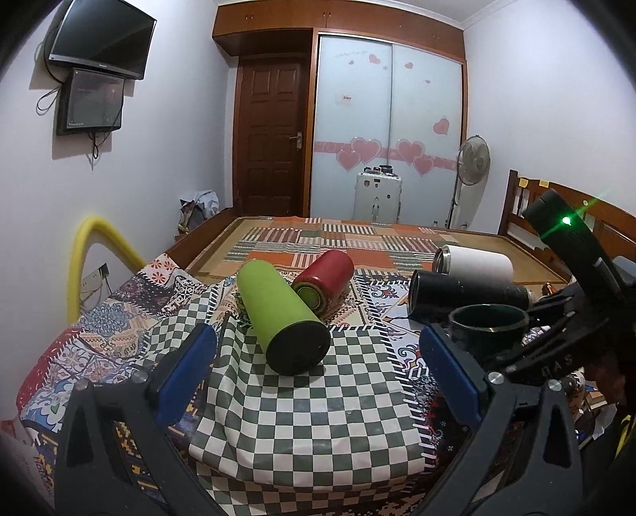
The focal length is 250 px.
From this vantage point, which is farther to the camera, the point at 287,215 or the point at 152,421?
the point at 287,215

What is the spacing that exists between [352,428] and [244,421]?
8.9 cm

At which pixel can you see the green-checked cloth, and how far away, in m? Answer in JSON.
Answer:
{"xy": [302, 405], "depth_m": 0.187}

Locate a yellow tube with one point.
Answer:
(75, 260)

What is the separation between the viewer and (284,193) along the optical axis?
9.060 ft

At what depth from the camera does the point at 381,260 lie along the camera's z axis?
950 mm

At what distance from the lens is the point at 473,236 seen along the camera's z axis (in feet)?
4.578

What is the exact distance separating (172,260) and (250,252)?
0.356 metres

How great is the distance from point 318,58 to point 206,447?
2488 millimetres

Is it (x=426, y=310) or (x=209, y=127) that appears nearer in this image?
(x=426, y=310)

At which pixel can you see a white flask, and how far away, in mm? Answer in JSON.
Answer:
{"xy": [476, 263], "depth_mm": 320}

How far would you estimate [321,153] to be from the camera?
2.072 metres

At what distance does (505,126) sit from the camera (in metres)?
1.295

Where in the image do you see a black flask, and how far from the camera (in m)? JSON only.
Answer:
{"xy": [465, 296], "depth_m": 0.274}

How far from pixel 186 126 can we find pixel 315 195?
1.327m

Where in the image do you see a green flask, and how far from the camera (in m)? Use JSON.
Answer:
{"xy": [282, 313], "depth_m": 0.218}

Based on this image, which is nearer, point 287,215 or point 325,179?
point 325,179

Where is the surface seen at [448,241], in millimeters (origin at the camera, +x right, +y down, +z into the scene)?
(740, -84, 1247)

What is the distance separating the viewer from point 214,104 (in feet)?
6.640

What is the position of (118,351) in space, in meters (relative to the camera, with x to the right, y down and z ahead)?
(-0.311, 0.149, 0.263)

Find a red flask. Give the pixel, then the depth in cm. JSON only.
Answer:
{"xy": [323, 283], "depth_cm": 29.7}

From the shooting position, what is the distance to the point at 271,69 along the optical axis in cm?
217.0

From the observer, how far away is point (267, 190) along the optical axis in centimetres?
275.1
